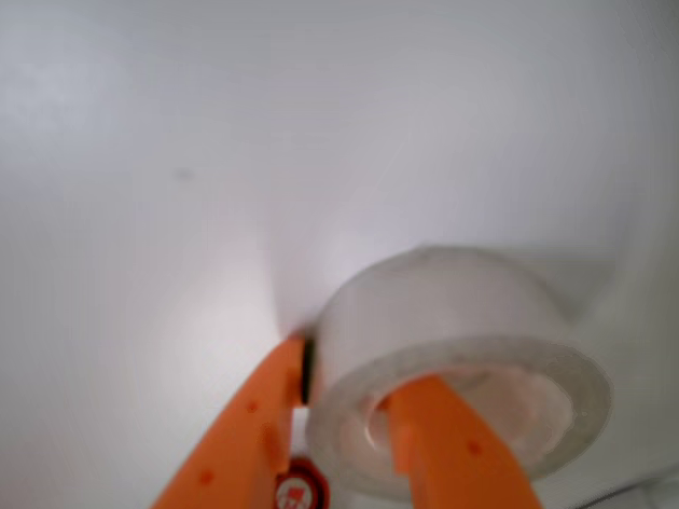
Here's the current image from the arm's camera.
Question: is the spot at pixel <15, 308> further away than 100 millimetres from cam
Answer: Nope.

Question: If I'm looking through this camera, how far away is the spot at pixel <404, 284>?
Answer: It's roughly 59 millimetres from the lens.

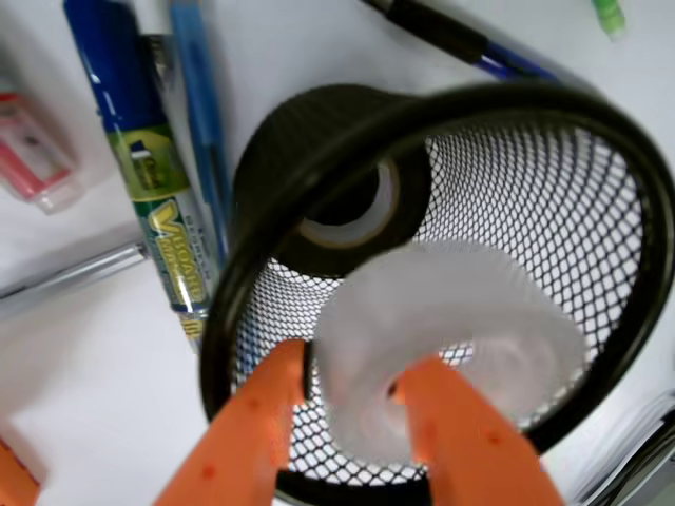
Question: is the spot at pixel <584, 49> further away than 250 millimetres from cam
Answer: Nope.

Question: If I'm looking through this camera, how far away is the spot at pixel <657, 200>?
Answer: It's roughly 63 millimetres from the lens.

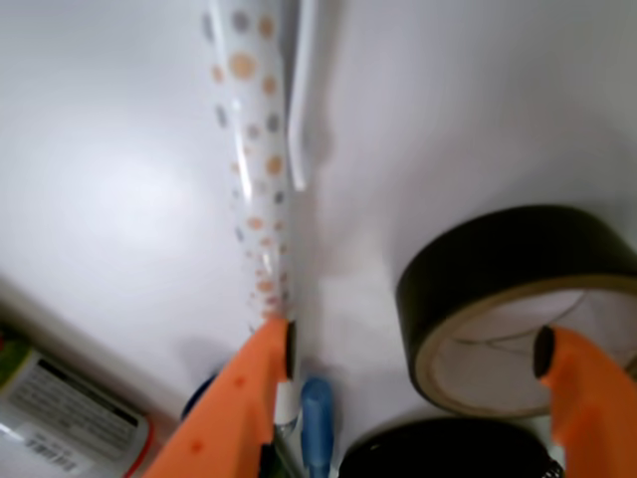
Question: is the spot at pixel <66, 227> further away than 30 millimetres from cam
Answer: Yep.

Question: If I'm looking through this camera, how far away is the spot at pixel <326, 289>?
Answer: It's roughly 76 millimetres from the lens.

